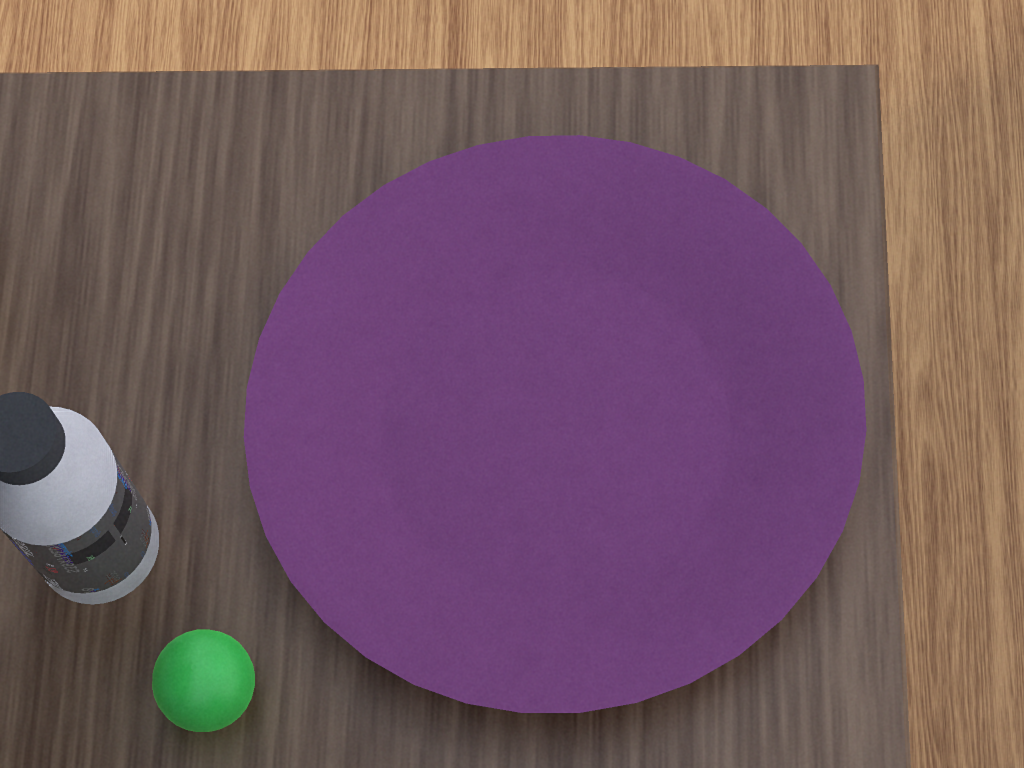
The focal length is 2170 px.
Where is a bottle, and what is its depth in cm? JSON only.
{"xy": [71, 503], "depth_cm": 77.4}
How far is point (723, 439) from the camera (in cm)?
86.4
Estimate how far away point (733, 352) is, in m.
0.875
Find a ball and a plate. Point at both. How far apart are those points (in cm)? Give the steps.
Ball: pixel (203, 680), depth ≈ 80.4 cm
Plate: pixel (555, 424), depth ≈ 87.1 cm
Offset in the image plane ≈ 16.1 cm
Depth offset = 87.1 − 80.4 = 6.7 cm
Straight-line distance = √(offset in the image plane² + depth offset²) = √(16.1² + 6.7²) = 17.4 cm
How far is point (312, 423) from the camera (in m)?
0.866
